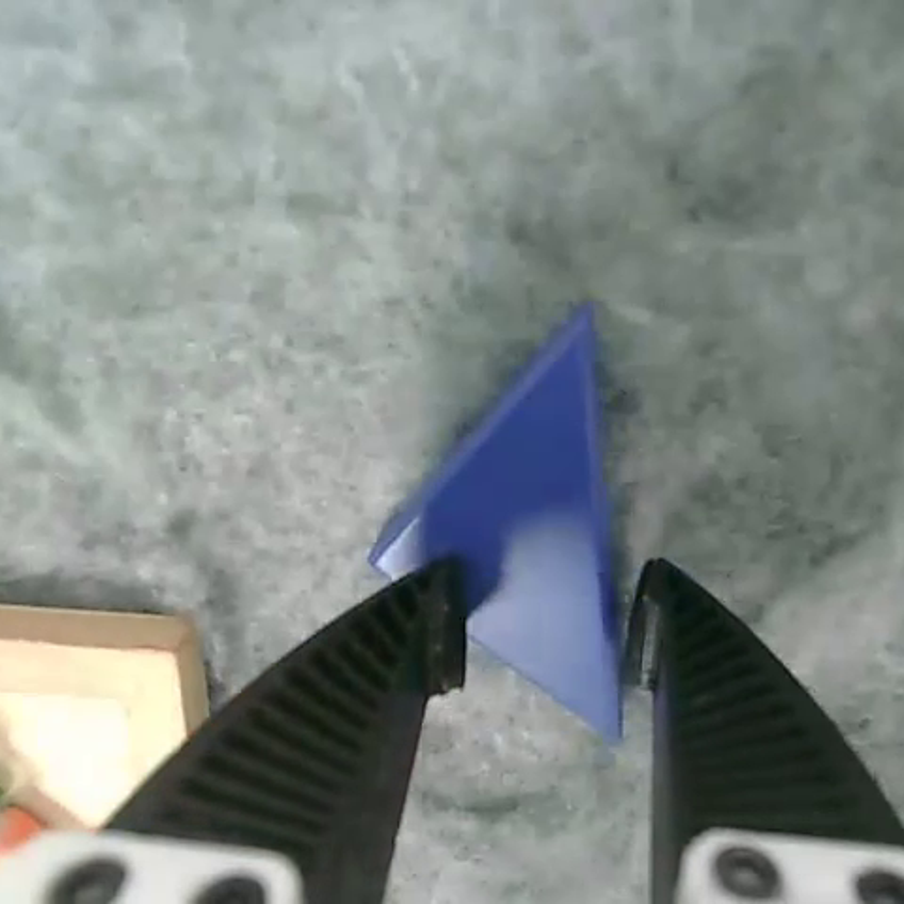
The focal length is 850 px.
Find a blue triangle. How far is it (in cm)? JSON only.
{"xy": [541, 498], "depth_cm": 11.3}
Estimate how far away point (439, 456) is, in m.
0.12
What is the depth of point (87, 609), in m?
0.13
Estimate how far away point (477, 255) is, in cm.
11.1
